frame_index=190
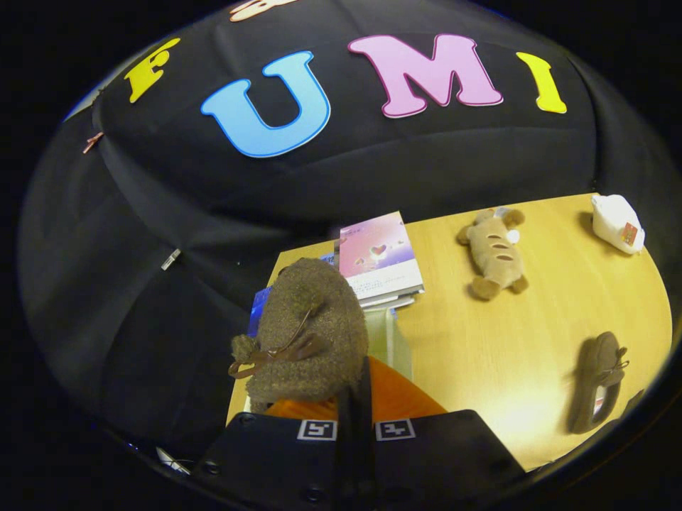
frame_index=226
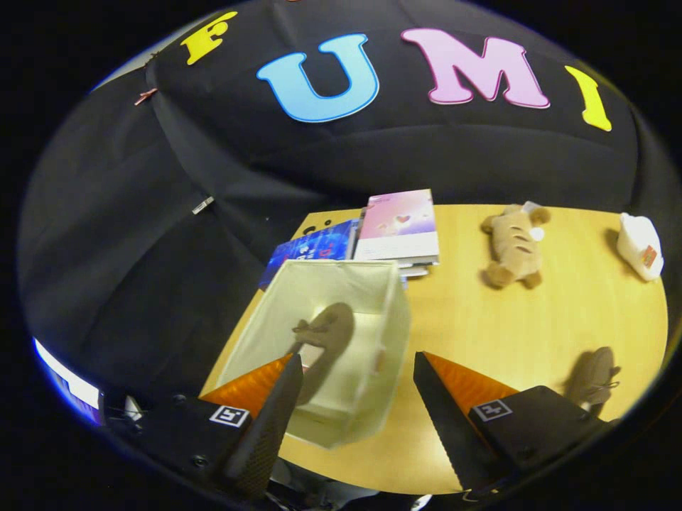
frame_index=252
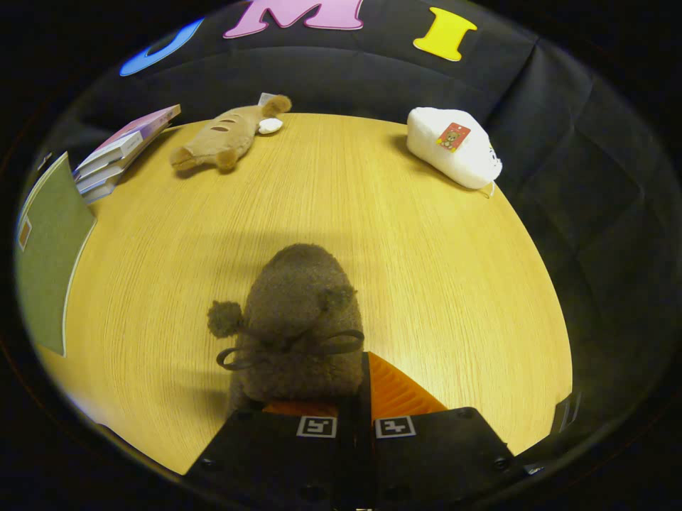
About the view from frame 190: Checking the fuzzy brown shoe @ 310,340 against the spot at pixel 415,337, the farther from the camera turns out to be the spot at pixel 415,337.
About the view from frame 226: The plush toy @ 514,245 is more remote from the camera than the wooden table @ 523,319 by 5 cm.
